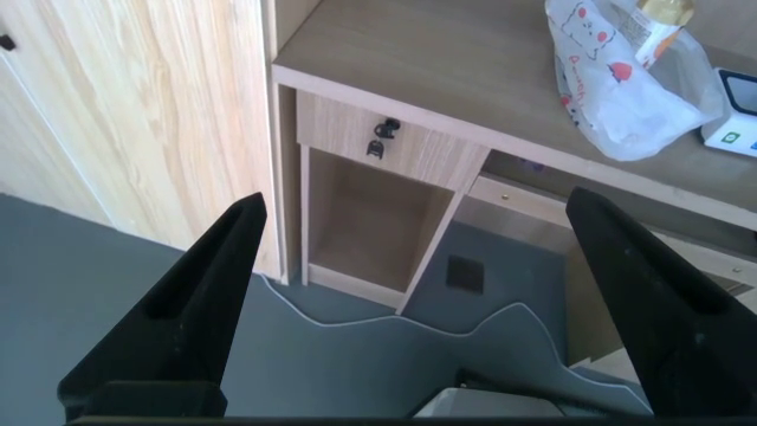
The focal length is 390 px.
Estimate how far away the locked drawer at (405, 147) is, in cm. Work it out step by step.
Real size ≈ 28.7 cm
Edge pixels: (296, 115), (479, 170)
Size in the image = √((479 − 296)² + (170 − 115)²) = 191 px
Distance from the camera = focal length × real size / size in the image = 390 × 28.7 / 191 = 58.6 cm
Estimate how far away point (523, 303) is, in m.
1.173
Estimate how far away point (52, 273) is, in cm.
102.6
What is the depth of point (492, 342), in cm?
108.9
